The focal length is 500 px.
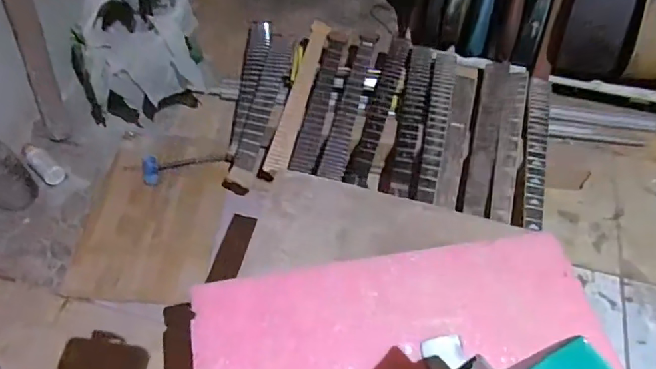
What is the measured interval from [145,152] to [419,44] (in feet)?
2.726

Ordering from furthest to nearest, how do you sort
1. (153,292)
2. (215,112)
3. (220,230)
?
(215,112), (220,230), (153,292)

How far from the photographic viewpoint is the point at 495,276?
696 mm

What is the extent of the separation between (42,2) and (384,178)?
917mm

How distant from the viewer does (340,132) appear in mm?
1275

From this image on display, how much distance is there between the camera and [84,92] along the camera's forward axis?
1350 mm

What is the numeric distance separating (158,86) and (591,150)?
1107 mm

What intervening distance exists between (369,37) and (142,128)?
0.695 meters

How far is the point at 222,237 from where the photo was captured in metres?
1.186

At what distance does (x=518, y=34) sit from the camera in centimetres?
137.5

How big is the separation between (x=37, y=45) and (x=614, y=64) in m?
1.434

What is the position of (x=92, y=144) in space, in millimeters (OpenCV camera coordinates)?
(-660, -112, 1383)

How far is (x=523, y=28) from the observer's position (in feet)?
4.466

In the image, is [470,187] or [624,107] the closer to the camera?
[470,187]

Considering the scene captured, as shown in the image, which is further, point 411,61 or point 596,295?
point 411,61

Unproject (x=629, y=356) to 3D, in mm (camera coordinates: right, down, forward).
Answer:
(632, 363, 1061)

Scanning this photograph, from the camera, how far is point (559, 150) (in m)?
1.305

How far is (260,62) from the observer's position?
143.2 centimetres

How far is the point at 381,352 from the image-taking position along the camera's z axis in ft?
2.078

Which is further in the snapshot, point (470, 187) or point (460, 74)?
point (460, 74)

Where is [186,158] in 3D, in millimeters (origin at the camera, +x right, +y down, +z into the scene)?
(-361, -64, 1263)

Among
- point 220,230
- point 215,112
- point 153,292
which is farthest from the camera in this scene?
point 215,112

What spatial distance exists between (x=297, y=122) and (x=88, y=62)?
51.0cm
